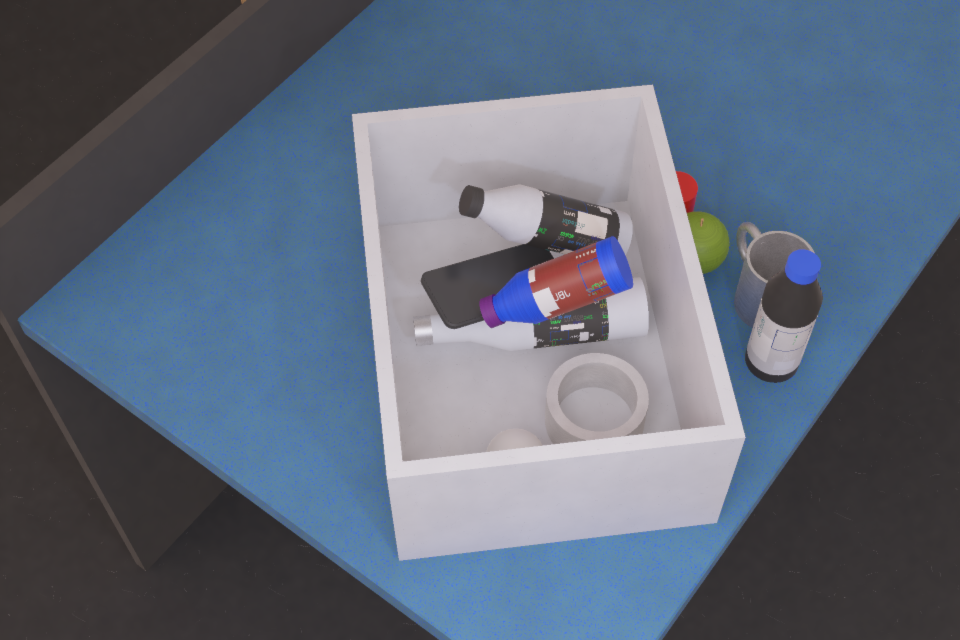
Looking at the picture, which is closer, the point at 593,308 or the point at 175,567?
the point at 593,308

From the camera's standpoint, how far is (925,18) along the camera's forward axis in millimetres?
1621

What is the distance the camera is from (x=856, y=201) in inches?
57.87

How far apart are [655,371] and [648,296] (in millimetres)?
91

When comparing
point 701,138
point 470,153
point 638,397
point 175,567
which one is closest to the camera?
point 638,397

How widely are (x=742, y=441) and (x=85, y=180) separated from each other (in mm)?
711

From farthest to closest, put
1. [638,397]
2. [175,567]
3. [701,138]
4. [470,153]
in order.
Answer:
[175,567]
[701,138]
[470,153]
[638,397]

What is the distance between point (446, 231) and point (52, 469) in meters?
0.901

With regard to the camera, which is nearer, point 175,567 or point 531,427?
point 531,427

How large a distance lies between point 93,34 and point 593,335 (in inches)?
61.37

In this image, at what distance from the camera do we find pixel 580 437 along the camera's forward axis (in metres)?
1.256

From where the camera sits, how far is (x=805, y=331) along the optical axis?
127.2cm

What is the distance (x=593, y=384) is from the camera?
52.59 inches

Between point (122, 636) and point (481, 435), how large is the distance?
0.831 meters

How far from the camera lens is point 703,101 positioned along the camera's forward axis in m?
1.551

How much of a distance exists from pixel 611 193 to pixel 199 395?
486 mm

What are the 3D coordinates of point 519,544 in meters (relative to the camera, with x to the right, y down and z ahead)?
(0.037, 0.209, 1.248)

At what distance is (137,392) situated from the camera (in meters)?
1.345

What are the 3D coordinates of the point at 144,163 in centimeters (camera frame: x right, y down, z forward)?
(-35.9, -16.7, 143.5)

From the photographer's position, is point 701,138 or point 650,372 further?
point 701,138

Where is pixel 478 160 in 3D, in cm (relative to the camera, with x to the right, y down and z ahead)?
(-0.2, -16.4, 138.0)

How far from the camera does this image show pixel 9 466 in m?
2.032

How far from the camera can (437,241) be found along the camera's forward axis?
144.1 cm
